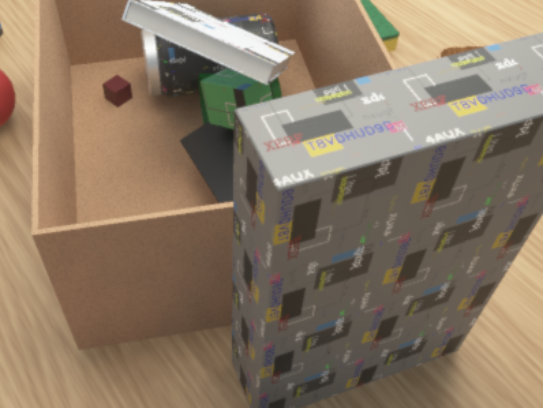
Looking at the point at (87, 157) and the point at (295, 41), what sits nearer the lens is the point at (87, 157).
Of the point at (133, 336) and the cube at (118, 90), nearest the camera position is the point at (133, 336).
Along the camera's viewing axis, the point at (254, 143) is 30.5 centimeters out.
